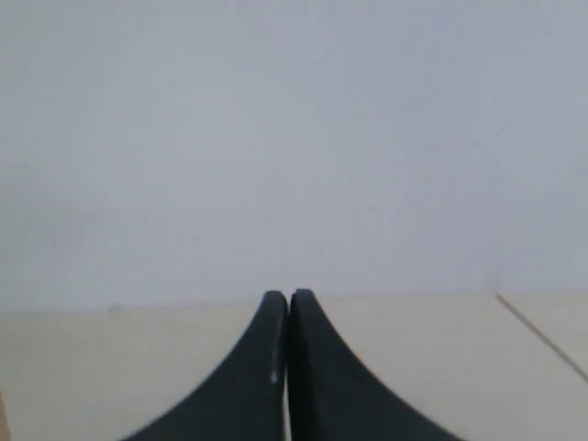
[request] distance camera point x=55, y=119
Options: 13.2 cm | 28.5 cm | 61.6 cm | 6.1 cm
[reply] 61.6 cm
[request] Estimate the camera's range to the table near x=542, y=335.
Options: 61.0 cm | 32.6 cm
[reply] 61.0 cm
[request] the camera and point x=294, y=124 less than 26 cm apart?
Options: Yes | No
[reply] No
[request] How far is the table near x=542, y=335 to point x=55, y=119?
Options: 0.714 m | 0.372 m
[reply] 0.714 m
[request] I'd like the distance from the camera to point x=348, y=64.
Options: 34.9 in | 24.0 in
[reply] 24.0 in
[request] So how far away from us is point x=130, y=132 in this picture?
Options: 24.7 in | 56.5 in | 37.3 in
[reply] 24.7 in
